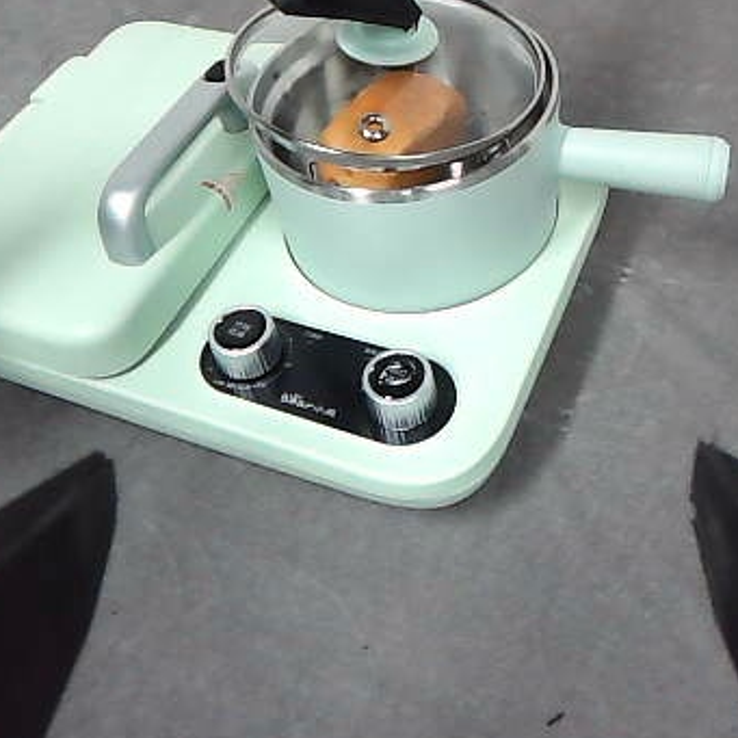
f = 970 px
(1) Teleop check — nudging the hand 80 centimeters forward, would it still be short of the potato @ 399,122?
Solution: no
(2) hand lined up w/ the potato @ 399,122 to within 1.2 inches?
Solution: no
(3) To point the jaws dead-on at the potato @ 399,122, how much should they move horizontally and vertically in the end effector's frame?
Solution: 0.2 centimeters left and 4.3 centimeters down
